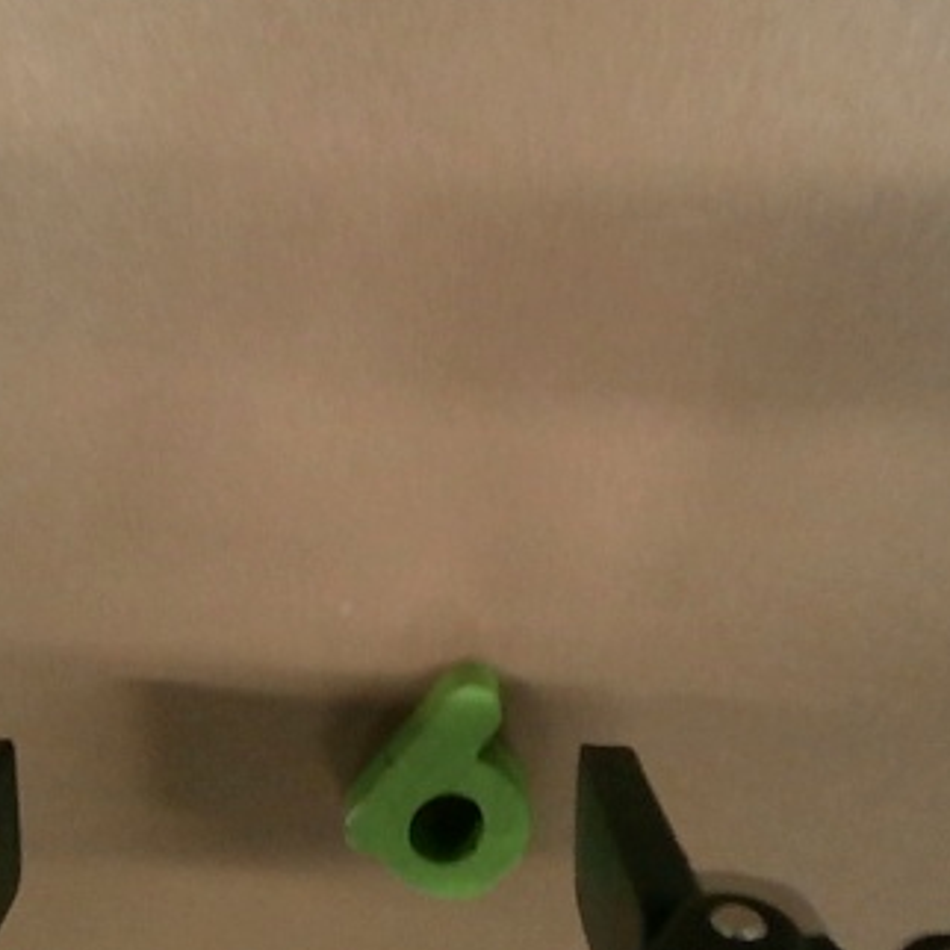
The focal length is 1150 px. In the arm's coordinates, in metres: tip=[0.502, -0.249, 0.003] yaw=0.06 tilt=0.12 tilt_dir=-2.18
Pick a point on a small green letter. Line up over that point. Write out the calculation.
Small green letter: at (438, 806)
Going straight down, the gripper lands at: (304, 787)
Offset right in the picture ≈ 0.021 m
Offset up in the picture ≈ -0.002 m
Picture right, in the arm's axes = (cos(yaw), sin(yaw)) = (cos(0.06), sin(0.06)) = (0.998, 0.060)
Picture up, in the arm's axes = (-sin(yaw), cos(yaw)) = (-0.060, 0.998)
Move = offset right * picture right + offset up * picture up = 0.021 * (0.998, 0.060) + (-0.002) * (-0.060, 0.998) = (0.021, -0.001) m
New position = tip + move = (0.502, -0.249) + (0.021, -0.001) = (0.523, -0.250) m
Distance to move = sqrt(0.021^2 + (-0.001)^2) = 0.021 m
Already lined up (within 0.02 m)? 0.021 >= 0.02, so no
